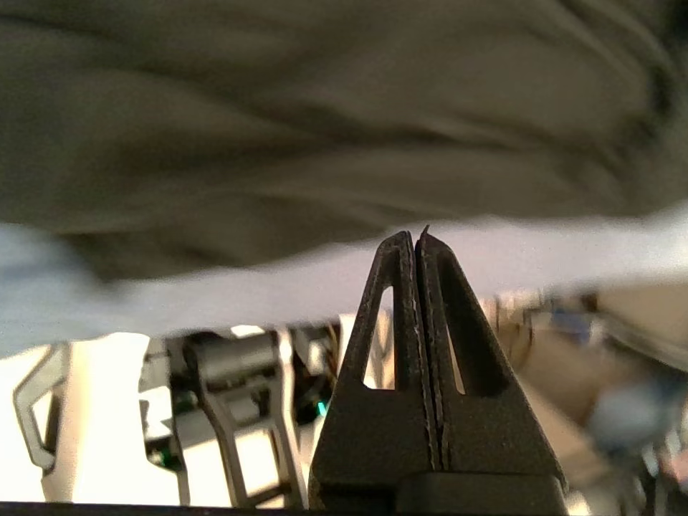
[INFO] the spot at pixel column 606, row 302 behind the spot at pixel column 259, row 245 (depth): 1155 millimetres
[INFO] the spot at pixel column 633, row 124 behind the spot at pixel column 485, row 65 (depth): 78 millimetres
[INFO] the spot at pixel column 175, row 287 behind the spot at pixel column 170, row 41 (depth): 68 millimetres
[INFO] depth at the spot at pixel column 533, row 113: 274 millimetres
[INFO] est. distance the spot at pixel column 170, row 41 to the spot at pixel column 175, row 287: 119 millimetres
[INFO] Euclidean the spot at pixel column 485, row 65–the spot at pixel column 606, row 302: 1376 millimetres
